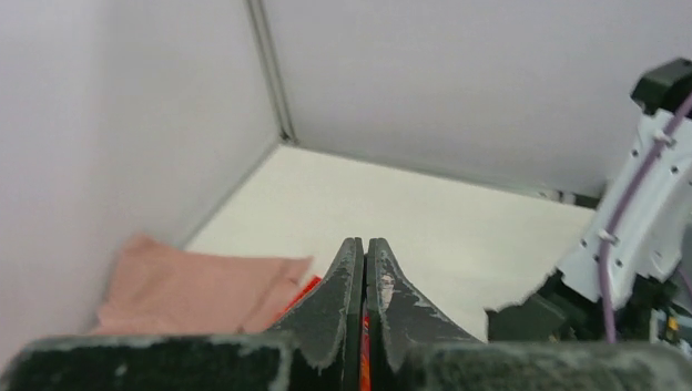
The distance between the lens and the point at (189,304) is thirty-two inches.
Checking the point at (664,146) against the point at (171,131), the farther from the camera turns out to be the point at (171,131).
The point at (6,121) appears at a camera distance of twenty-five inches.
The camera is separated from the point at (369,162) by forty-four inches.
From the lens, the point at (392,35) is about thirty-six inches away.
